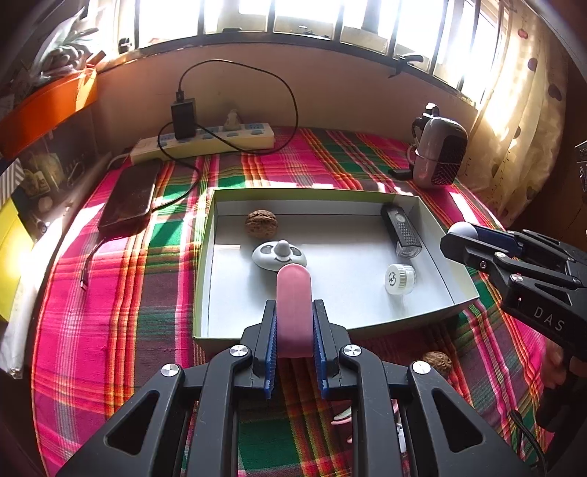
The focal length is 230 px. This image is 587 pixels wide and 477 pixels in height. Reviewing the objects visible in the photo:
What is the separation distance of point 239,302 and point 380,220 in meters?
0.188

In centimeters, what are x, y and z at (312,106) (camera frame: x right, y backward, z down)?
(4.1, -43.1, -31.6)

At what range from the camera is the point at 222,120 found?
0.408 metres

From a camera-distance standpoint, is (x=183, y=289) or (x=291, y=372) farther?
(x=183, y=289)

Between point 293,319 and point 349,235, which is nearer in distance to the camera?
point 293,319

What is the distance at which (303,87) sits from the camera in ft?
1.290

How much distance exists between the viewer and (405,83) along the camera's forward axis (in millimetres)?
398

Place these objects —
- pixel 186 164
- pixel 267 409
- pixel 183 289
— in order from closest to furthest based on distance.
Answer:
pixel 267 409, pixel 183 289, pixel 186 164

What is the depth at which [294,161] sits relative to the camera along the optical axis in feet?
1.127

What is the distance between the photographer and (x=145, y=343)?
0.137 m

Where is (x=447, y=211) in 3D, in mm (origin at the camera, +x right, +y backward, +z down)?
(256, -311, -62)

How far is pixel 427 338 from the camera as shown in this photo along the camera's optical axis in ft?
0.542

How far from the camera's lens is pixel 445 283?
0.204 m

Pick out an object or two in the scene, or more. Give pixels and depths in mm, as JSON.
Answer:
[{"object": "ribbed black bike light", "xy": [401, 229], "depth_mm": 220}, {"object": "smooth koala-faced disc", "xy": [279, 255], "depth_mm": 180}, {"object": "shallow white cardboard box", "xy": [459, 290], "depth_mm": 184}, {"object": "white ridged cap", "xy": [400, 279], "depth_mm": 174}, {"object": "wrinkled walnut", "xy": [261, 224], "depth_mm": 203}]

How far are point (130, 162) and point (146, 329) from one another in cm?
32.8

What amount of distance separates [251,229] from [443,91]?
2.153ft

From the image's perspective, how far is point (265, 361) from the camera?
0.243 ft

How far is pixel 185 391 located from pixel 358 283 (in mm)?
168
